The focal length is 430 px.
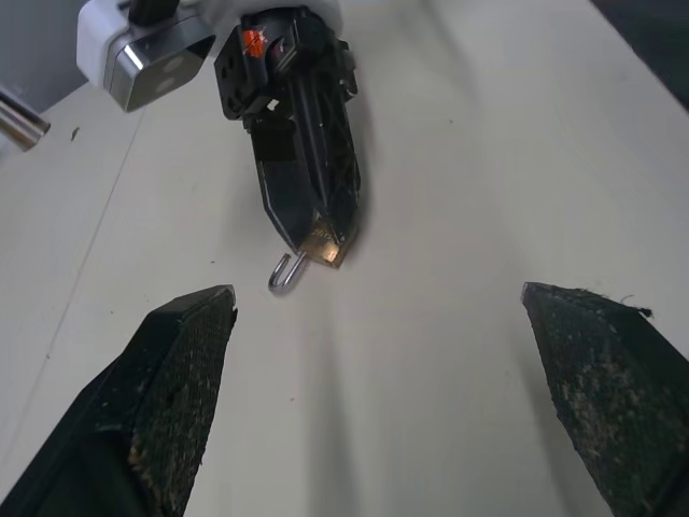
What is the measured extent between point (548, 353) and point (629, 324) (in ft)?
0.074

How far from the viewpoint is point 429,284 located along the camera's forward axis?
0.169 meters

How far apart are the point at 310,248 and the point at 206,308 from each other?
0.395 ft

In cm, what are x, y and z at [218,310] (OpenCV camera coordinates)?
(-2.8, 1.1, 9.3)

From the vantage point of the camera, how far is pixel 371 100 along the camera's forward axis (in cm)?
24.6

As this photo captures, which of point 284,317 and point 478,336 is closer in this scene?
point 478,336

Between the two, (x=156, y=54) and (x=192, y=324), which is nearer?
(x=192, y=324)

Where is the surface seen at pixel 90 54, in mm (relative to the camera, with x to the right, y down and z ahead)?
(-92, -75, 153)

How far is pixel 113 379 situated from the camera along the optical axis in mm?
63

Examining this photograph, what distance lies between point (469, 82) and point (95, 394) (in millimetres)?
214

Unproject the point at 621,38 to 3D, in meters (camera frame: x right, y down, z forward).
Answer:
(0.125, -0.100, 0.188)

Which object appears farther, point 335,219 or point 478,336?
point 335,219

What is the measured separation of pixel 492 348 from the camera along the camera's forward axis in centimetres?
14.4

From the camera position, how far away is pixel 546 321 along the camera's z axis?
0.092 meters

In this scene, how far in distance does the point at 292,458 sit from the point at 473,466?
6.9 cm

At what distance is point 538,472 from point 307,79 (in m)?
0.165

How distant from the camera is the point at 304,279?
0.205 meters

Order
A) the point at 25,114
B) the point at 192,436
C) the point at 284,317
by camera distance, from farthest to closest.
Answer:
the point at 25,114 > the point at 284,317 > the point at 192,436

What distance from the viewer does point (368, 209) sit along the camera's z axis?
8.06 inches

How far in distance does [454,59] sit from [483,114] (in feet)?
0.164

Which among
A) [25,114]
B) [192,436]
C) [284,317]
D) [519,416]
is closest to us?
[192,436]

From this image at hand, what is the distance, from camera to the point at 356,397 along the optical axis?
6.38 inches

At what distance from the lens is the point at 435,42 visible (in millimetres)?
244
